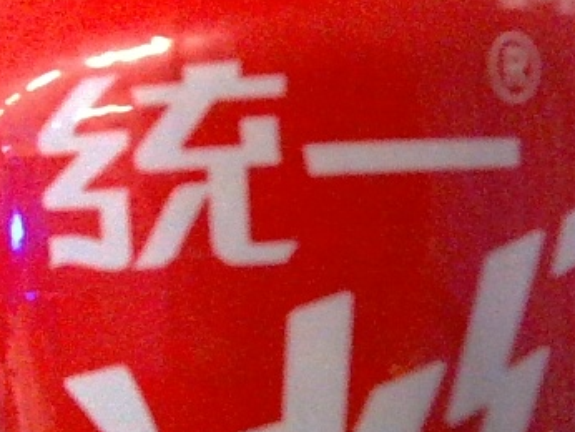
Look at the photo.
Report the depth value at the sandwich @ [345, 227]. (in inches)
no sandwich visible
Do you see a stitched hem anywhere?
no
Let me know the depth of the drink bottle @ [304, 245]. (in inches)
2 in
